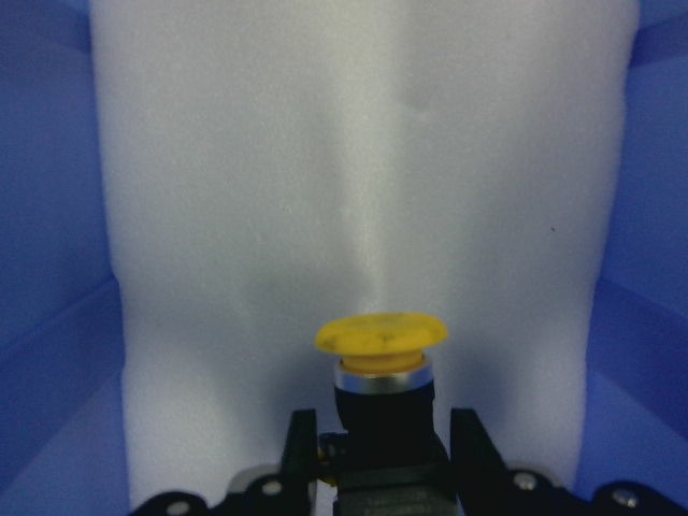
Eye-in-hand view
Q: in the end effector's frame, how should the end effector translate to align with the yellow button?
0.1 inches left, 1.3 inches up
